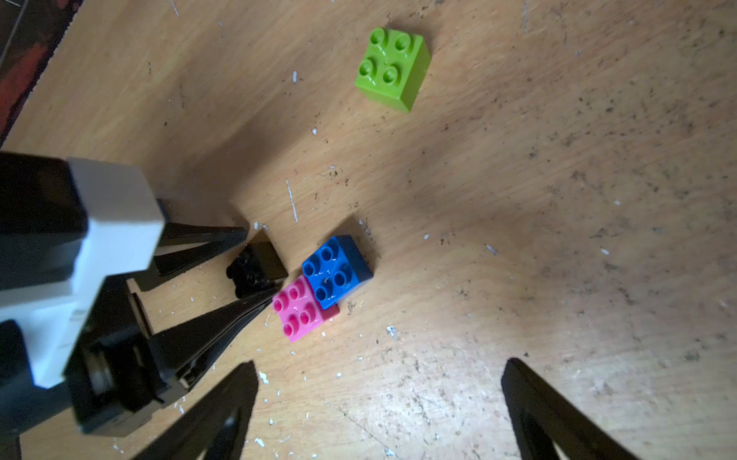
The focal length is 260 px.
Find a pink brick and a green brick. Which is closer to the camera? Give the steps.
Pink brick: pixel (295, 304), depth ≈ 16.9 cm
Green brick: pixel (392, 69), depth ≈ 13.7 cm
Comparison: 13.7 < 16.9
Closer: green brick
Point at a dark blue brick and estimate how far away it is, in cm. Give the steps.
Position in the image: (336, 270)
Endpoints: (311, 285), (359, 253)
Apparent size = √((359 - 311)² + (285 - 253)²) = 58 px
Real size ≈ 3.5 cm
Distance from the camera = focal length × real size / apparent size = 260 × 3.5 / 58 = 15.7 cm
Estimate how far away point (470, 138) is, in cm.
14.1
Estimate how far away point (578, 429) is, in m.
0.07
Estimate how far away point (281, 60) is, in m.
0.20
